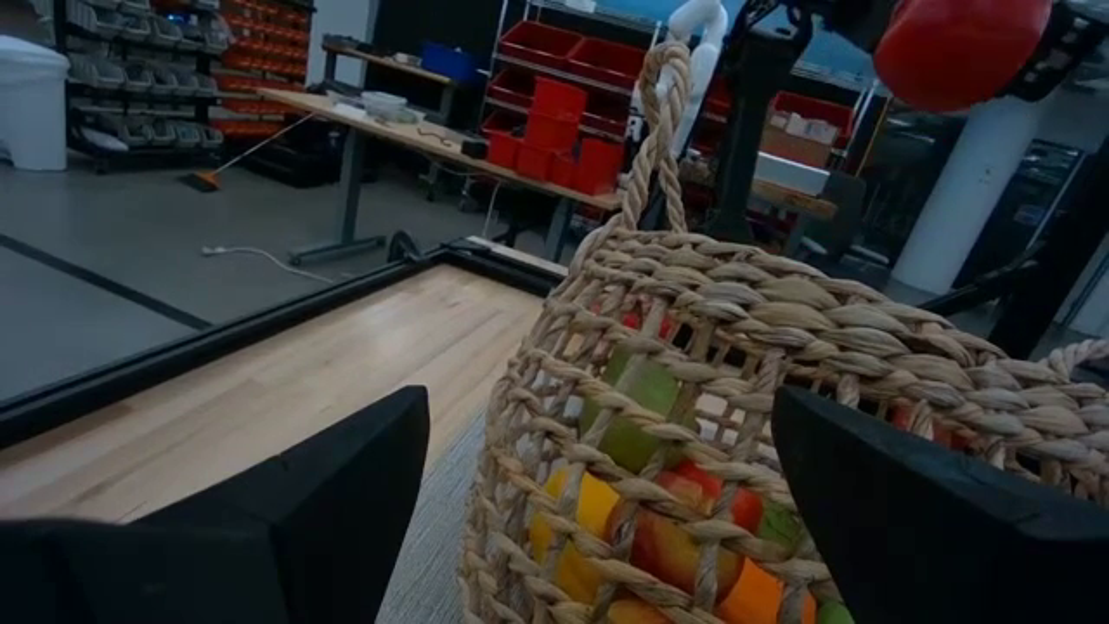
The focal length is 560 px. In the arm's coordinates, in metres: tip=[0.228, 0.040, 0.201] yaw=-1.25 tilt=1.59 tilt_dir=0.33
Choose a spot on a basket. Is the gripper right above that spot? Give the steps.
Basket: pixel (687, 321)
Going straight down, the gripper lands: below the image
Gap right in the image ≈ 0.035 m
Gap up in the image ≈ 0.086 m
Image right, in the arm's axes = (cos(yaw), sin(yaw)) = (cos(-1.25), sin(-1.25)) = (0.315, -0.949)
Image up, in the arm's axes = (-sin(yaw), cos(yaw)) = (0.949, 0.315)
Move = gap right × image right + gap up × image up = 0.035 × (0.315, -0.949) + 0.086 × (0.949, 0.315) = (0.093, -0.006) m
New position = tip + move = (0.228, 0.040) + (0.093, -0.006) = (0.321, 0.034) m
Length of the move = √(0.093² + (-0.006)²) = 0.093 m
Lined up (within 0.02 m)? 0.093 ≥ 0.02, so no
